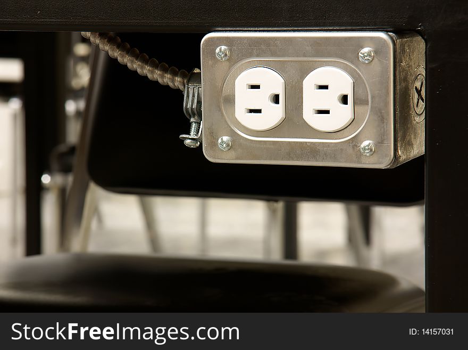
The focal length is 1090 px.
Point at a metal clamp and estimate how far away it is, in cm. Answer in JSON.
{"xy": [193, 108], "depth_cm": 64.5}
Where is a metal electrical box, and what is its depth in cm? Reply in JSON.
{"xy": [303, 89], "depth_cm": 58.7}
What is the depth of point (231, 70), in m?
0.602
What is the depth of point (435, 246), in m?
0.581
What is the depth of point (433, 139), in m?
0.575
